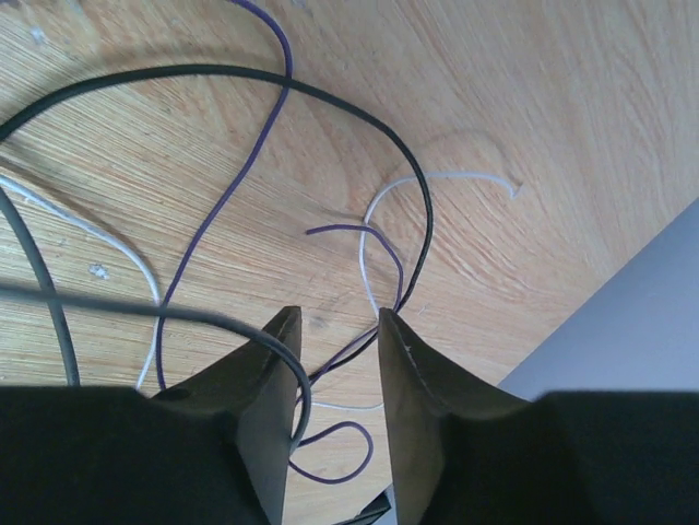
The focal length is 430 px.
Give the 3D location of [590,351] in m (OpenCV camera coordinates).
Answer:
(0.261, 0.095, 0.467)

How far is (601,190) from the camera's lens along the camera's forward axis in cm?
27.1

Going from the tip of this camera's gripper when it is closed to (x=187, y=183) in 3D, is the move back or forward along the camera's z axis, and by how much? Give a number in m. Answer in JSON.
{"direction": "back", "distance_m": 0.021}

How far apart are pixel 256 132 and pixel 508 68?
0.331ft

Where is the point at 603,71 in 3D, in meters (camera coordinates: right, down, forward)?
(0.114, -0.088, 0.192)

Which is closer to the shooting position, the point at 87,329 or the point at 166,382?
the point at 87,329

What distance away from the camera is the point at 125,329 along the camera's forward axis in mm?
153

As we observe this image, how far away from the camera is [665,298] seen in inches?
17.16

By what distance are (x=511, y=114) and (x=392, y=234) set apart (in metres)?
0.071

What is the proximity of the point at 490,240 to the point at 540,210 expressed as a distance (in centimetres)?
3.5

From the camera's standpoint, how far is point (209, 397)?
0.232ft

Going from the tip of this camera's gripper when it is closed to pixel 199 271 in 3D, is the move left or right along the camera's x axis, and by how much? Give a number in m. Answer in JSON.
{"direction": "left", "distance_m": 0.049}

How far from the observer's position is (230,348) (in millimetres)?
190

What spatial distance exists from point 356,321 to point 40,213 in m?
0.149

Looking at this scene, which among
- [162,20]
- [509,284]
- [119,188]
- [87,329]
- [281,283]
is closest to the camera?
[162,20]

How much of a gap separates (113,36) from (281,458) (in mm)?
100

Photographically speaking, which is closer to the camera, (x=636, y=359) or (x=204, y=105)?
(x=204, y=105)

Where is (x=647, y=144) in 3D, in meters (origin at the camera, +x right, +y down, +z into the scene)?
(0.181, -0.074, 0.260)

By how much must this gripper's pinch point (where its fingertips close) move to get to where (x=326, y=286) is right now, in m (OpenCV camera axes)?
(-0.006, -0.009, 0.046)

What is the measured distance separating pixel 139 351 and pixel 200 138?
0.090 m

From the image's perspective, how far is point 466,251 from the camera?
23.6cm

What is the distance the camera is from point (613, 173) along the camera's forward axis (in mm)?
264

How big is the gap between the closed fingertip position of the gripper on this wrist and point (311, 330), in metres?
0.067

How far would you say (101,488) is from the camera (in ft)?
0.099

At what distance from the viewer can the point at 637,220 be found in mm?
337

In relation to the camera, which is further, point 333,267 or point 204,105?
point 333,267

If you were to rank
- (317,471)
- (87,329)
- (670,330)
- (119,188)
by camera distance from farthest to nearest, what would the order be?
1. (670,330)
2. (317,471)
3. (87,329)
4. (119,188)
